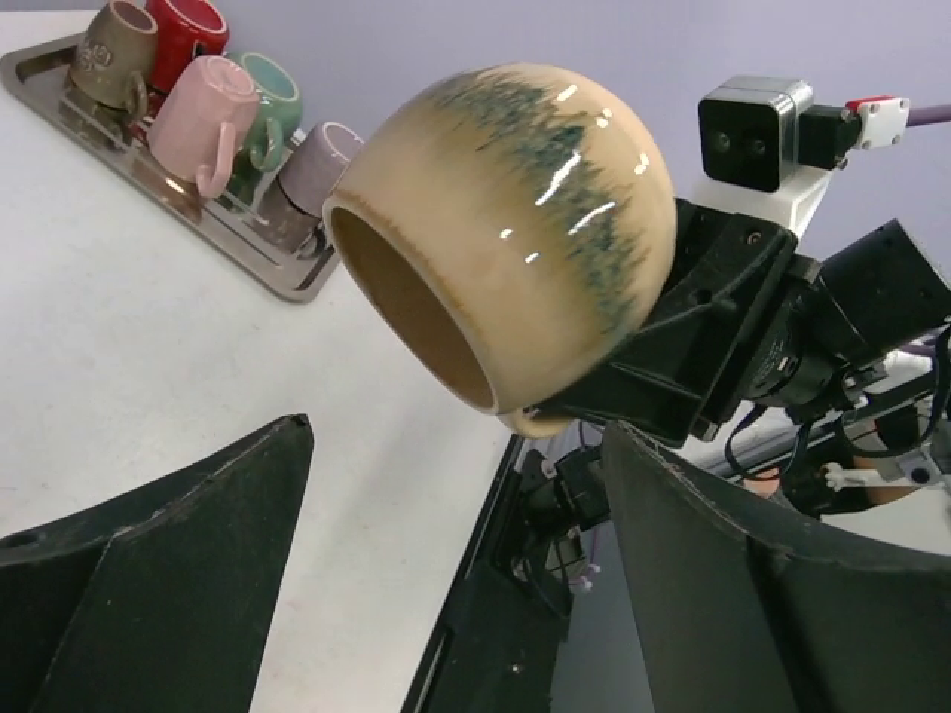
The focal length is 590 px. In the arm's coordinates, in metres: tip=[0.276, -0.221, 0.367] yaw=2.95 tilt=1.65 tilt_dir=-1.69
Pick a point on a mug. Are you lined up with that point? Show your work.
Mug: pixel (513, 223)
Spot straight below the gripper: (65, 711)
Gap right in the image ≈ -0.011 m (as if seen from straight overhead; perspective puts the point's pixel right of the landing spot)
Gap up in the image ≈ 0.043 m
Image right, in the arm's axes = (cos(yaw), sin(yaw)) = (cos(2.95), sin(2.95)) = (-0.982, 0.190)
Image up, in the arm's axes = (-sin(yaw), cos(yaw)) = (-0.190, -0.982)
Move = gap right × image right + gap up × image up = -0.011 × (-0.982, 0.190) + 0.043 × (-0.190, -0.982) = (0.003, -0.044) m
New position = tip + move = (0.276, -0.221) + (0.003, -0.044) = (0.279, -0.265) m
Distance to move = √(0.003² + (-0.044)²) = 0.044 m
Lined up (within 0.02 m)? 0.044 ≥ 0.02, so no
